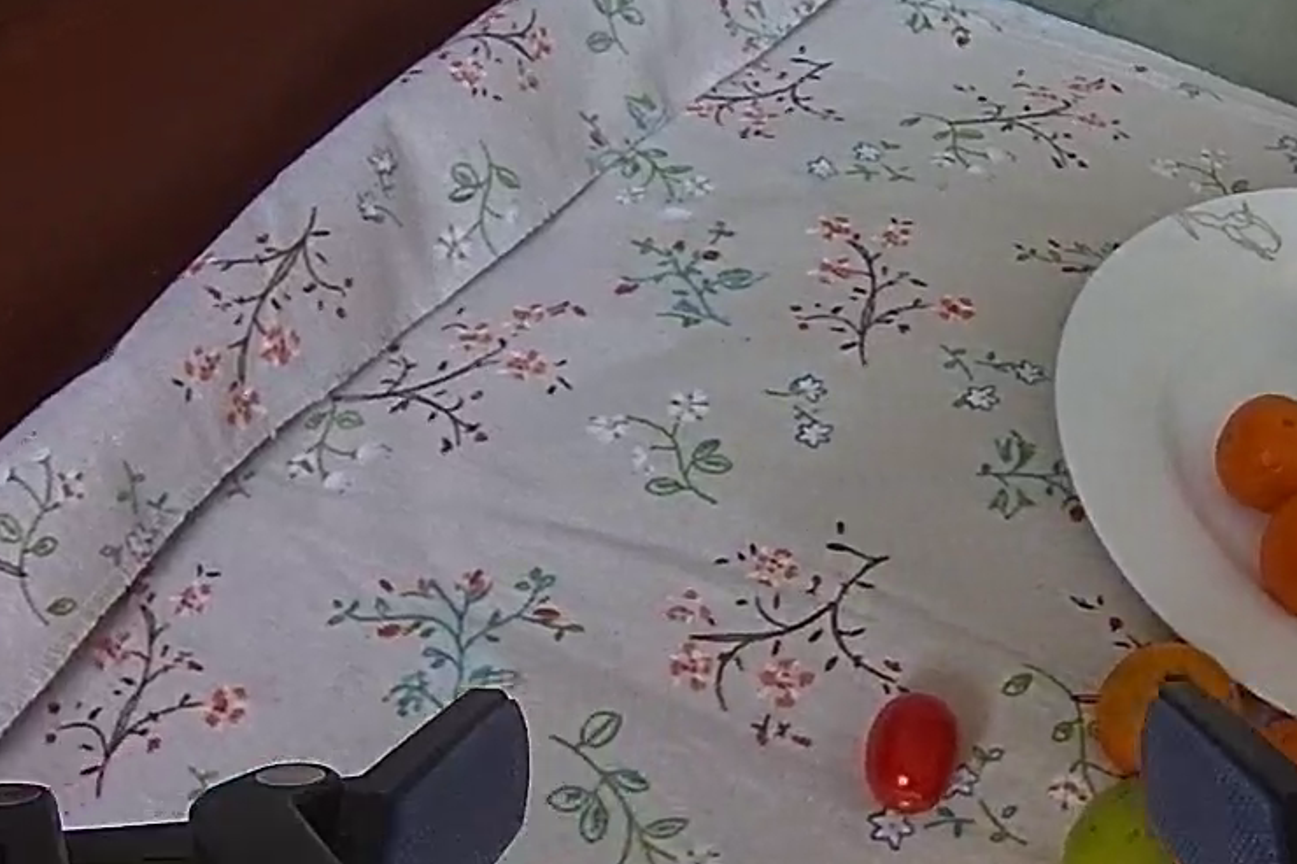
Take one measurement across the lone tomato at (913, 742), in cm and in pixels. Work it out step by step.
Actual size ≈ 2.6 cm
Edge pixels: (913, 693), (913, 814)
Size in pixels = 814 − 693 = 121 px
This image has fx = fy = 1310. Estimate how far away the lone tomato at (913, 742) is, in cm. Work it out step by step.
Distance = focal length × actual size ÷ size in pixels = 1310 × 2.6 ÷ 121 = 28.1 cm
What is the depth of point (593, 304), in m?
0.363
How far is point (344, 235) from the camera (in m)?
0.330
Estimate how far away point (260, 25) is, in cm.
31.5
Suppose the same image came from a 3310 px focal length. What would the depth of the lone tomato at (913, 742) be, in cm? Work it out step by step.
Distance = focal length × actual size ÷ size in pixels = 3310 × 2.6 ÷ 121 = 71.1 cm
